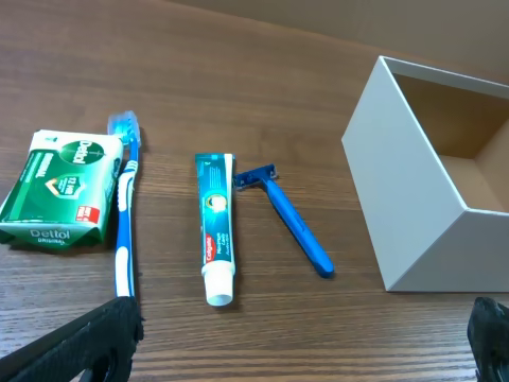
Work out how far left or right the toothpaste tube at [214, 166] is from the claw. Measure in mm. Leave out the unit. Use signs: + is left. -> 77
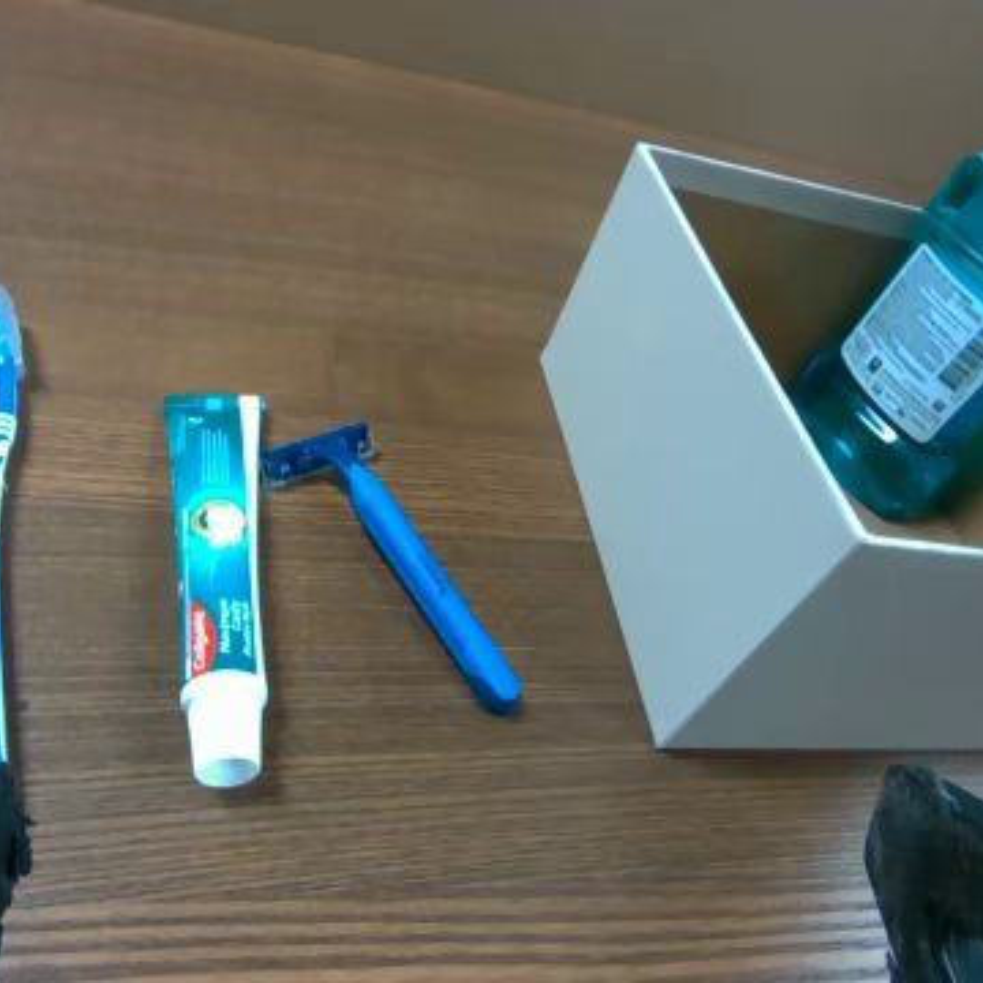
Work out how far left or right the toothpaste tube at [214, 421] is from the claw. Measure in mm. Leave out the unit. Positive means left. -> 77
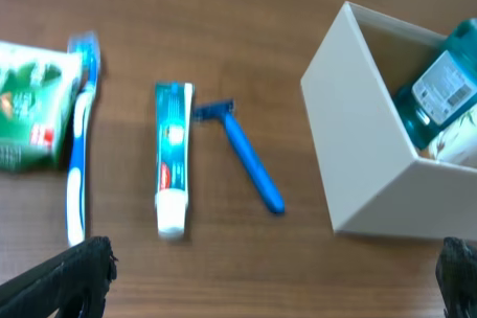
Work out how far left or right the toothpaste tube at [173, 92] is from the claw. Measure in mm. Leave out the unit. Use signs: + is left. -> 89
